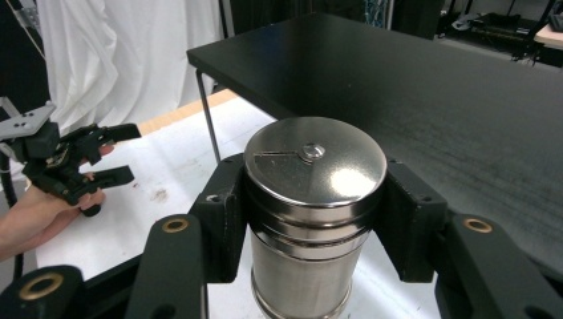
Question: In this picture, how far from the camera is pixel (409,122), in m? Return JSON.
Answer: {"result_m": 0.190}

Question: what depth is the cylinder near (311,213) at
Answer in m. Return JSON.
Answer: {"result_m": 0.070}

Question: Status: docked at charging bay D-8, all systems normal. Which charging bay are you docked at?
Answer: I am docked at charging bay D-8.

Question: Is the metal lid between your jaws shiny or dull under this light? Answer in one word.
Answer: Shiny

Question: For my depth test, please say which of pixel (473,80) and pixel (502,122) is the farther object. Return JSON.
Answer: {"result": "pixel (473,80)"}

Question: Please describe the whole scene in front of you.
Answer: My gripper's black jaws are on either side of a shiny metal cylinder with a lid, next to a black table. On the left, a person's hand is on another black gripper, with a white curtain behind it. The surface below is white with a few faint marks.

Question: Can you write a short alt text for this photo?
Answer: A robot gripper holds a shiny metal canister beside a black table.

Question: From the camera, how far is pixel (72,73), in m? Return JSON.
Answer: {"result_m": 1.423}

